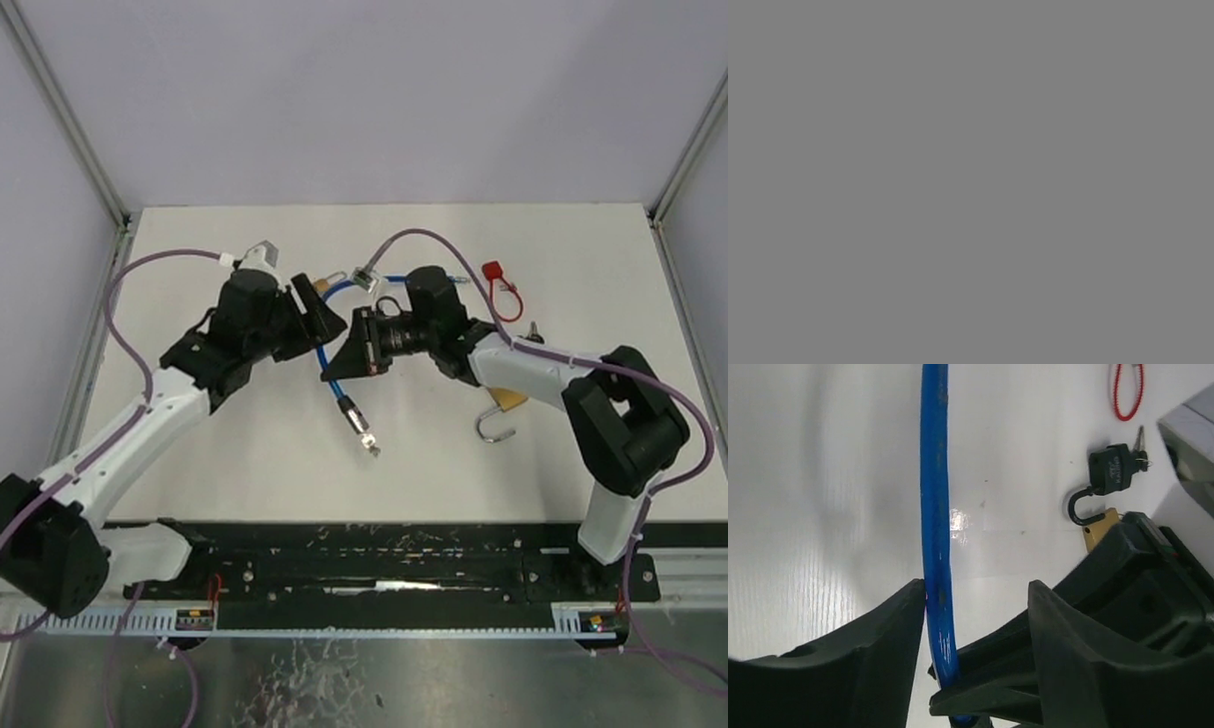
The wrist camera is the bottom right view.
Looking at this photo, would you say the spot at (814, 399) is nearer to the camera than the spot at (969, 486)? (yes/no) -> yes
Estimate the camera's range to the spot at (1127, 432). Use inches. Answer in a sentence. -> It's roughly 17.4 in from the lens.
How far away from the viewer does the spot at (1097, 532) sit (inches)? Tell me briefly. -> About 16.3 in from the camera.
